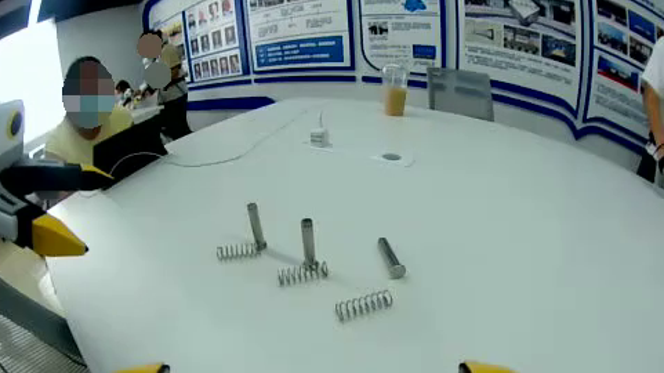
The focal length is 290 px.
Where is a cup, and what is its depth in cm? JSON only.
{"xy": [395, 75], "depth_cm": 80.7}
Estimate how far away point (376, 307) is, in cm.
25.8
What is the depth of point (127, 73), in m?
3.40
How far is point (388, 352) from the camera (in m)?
0.22
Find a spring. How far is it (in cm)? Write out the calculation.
Position in the image: (348, 310)
Opposite edges: (335, 313), (391, 296)
Size in pixels = sqrt((391 - 335)^2 + (313 - 296)^2) = 59 px
True size: about 5.5 cm
Distance = focal length * true size / size in pixels = 290 * 5.5 / 59 = 27.0 cm
